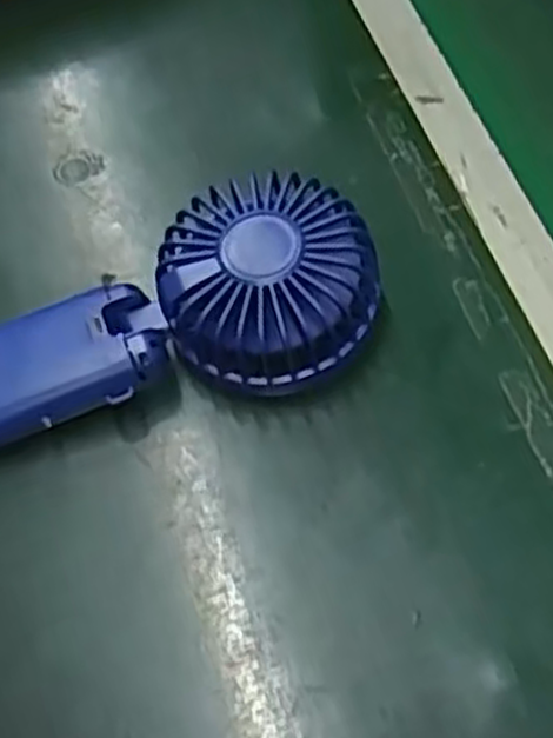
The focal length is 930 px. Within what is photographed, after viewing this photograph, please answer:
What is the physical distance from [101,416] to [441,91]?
23.1cm

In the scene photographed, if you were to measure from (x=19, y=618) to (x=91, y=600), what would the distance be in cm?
2.6

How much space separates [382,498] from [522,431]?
0.201ft

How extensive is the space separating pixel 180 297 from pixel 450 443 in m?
0.119

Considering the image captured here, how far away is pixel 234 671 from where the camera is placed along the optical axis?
329 mm

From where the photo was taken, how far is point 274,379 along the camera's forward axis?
1.183 feet

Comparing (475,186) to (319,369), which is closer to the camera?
(319,369)

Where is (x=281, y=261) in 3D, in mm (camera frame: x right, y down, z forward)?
(2, -40, 349)

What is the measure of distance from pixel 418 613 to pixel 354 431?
0.076 m

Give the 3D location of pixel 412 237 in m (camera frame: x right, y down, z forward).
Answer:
(0.060, -0.058, 0.406)

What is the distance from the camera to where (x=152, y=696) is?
1.074ft

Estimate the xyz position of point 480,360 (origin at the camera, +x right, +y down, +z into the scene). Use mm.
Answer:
(83, -3, 375)

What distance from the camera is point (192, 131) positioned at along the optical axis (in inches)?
17.49

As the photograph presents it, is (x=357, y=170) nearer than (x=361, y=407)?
No

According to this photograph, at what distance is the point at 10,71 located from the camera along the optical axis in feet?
1.548

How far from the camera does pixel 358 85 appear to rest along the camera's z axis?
0.444 metres

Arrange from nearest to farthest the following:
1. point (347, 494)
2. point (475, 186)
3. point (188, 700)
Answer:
point (188, 700) < point (347, 494) < point (475, 186)

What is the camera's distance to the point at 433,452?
363 millimetres

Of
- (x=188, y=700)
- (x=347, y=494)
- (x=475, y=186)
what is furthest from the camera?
(x=475, y=186)

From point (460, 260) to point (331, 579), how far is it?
0.489ft

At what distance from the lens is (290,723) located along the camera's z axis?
32.0cm

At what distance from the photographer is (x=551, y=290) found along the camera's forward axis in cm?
39.9

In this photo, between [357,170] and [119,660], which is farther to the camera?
[357,170]
